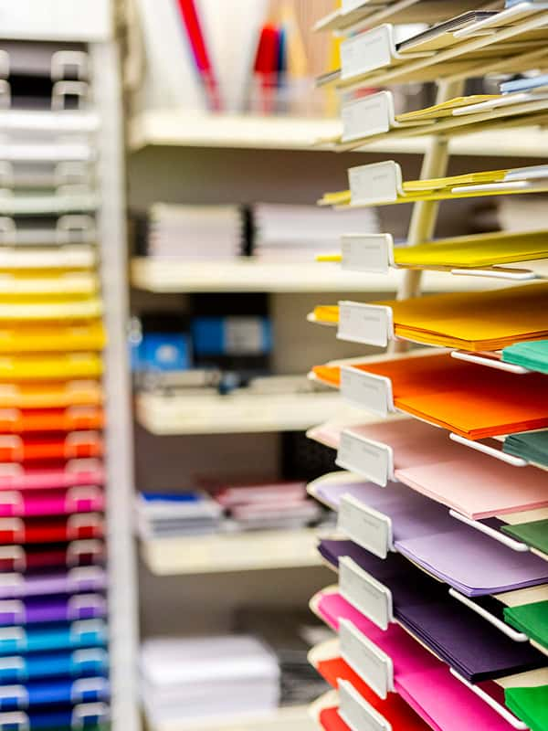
The white paper stack at (206, 679) — how long is it? Answer: 0.9 feet.
Find the distance between the white paper stack at (206, 679) and the camera. Answer: 10.4 feet.
